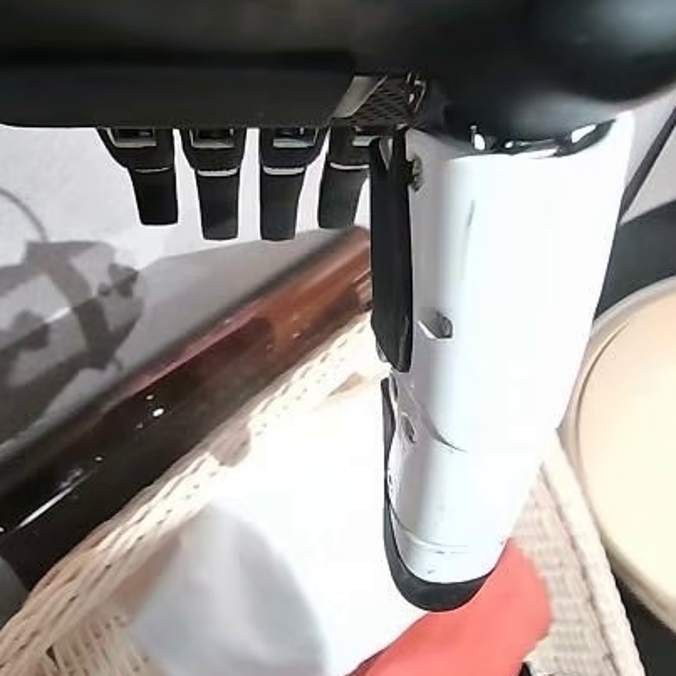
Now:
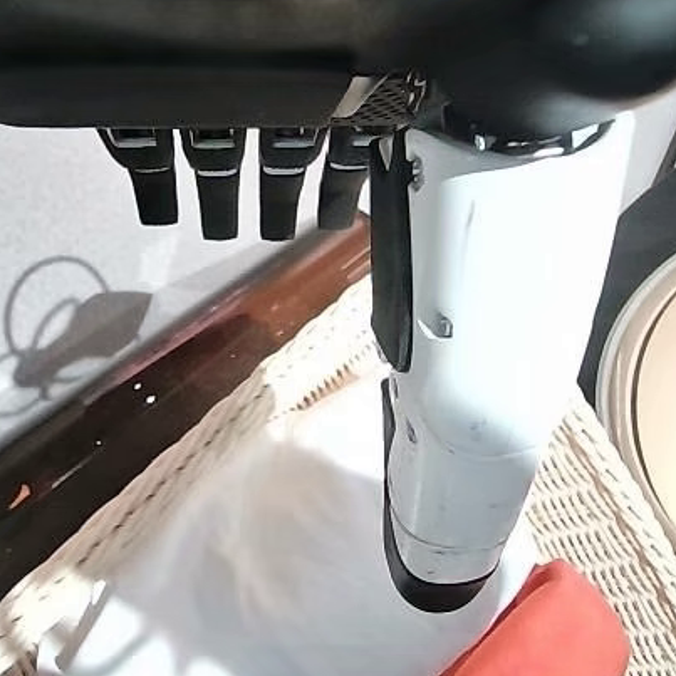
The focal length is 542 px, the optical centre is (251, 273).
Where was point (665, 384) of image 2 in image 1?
[608, 409]
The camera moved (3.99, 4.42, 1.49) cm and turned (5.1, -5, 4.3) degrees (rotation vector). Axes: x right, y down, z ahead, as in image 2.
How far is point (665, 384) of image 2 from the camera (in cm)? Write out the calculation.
Match in image 1: (608, 409)
Lens distortion: small
With the camera's turn undone = (608, 409) rotated by (-5.1, 5, -4.3) degrees = (703, 441)
Parallax in y = 441 − 384 = 57 px
Pixels from centre = 441 − 273 = 168 px
Depth = (focal length × move down − pixels from centre × move ahead) / parallax = (542 × 4.42 − 168 × 1.49) / 57 = (2395.64 − 250.32) / 57 = 2145.32 / 57 = 37.6 cm
